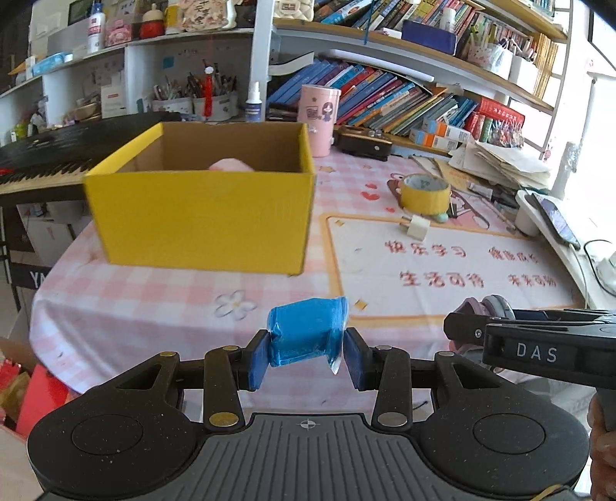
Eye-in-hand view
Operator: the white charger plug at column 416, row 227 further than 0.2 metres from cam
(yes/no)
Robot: Yes.
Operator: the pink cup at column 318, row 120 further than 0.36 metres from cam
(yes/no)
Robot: Yes.
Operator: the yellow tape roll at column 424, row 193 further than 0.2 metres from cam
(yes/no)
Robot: Yes.
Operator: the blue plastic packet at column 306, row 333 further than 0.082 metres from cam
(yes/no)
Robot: Yes.
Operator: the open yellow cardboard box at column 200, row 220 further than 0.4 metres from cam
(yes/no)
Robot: No.
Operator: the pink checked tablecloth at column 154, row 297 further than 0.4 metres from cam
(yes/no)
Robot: No.
